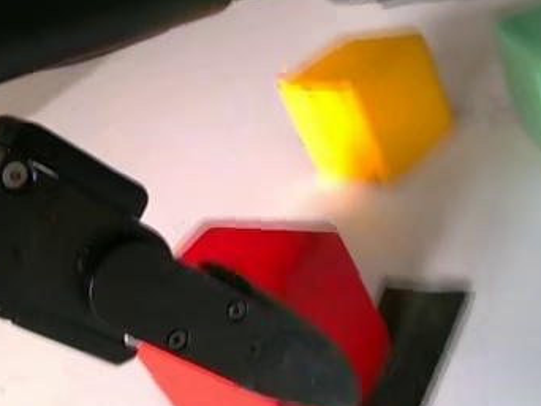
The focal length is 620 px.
From the red block @ (x=306, y=267) to the yellow block @ (x=369, y=109) it is 3.9 inches.
The width of the yellow block @ (x=369, y=109) is 2.2 inches.
In this image, the depth of the yellow block @ (x=369, y=109) is roughly 8.5 inches.
